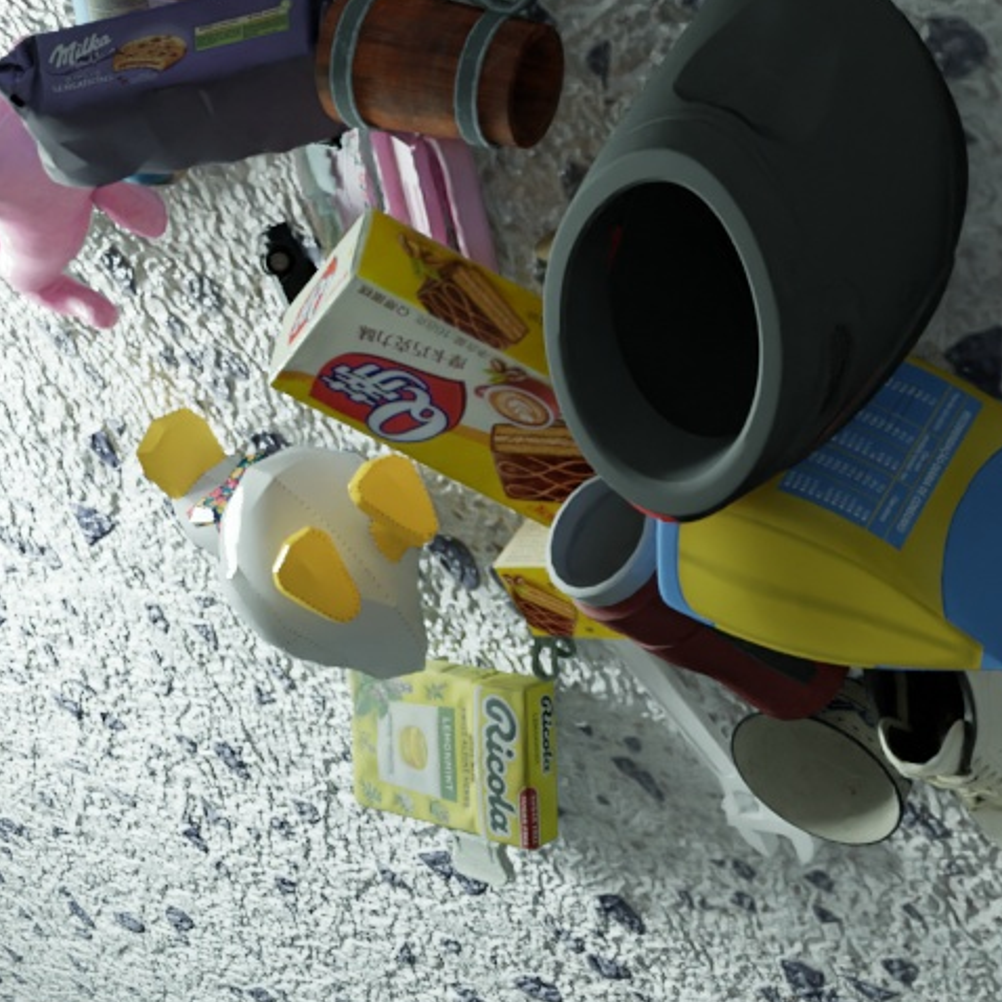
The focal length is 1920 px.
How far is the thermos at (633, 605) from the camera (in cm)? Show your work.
Opposite edges: (556, 515), (814, 716)
Actual span parallel to the image plane ≈ 18.7 cm
Span in pixels = √((814 − 556)² + (716 − 515)²) = 327 px
Depth = focal length × actual span ÷ span in pixels = 1920 × 18.7 ÷ 327 = 109.8 cm
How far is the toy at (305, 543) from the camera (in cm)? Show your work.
Opposite edges: (137, 460), (437, 526)
Actual span parallel to the image plane ≈ 21.4 cm
Span in pixels = √((437 − 137)² + (526 − 460)²) = 307 px
Depth = focal length × actual span ÷ span in pixels = 1920 × 21.4 ÷ 307 = 133.8 cm
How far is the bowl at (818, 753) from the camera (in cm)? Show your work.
Opposite edges: (734, 727), (899, 825)
Actual span parallel to the image plane ≈ 12.1 cm
Span in pixels = √((899 − 734)² + (825 − 727)²) = 192 px
Depth = focal length × actual span ÷ span in pixels = 1920 × 12.1 ÷ 192 = 121.0 cm
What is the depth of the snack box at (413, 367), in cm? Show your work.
Opposite edges: (284, 315), (592, 473)
Actual span parallel to the image plane ≈ 19.8 cm
Span in pixels = √((592 − 284)² + (473 − 315)²) = 346 px
Depth = focal length × actual span ÷ span in pixels = 1920 × 19.8 ÷ 346 = 109.9 cm
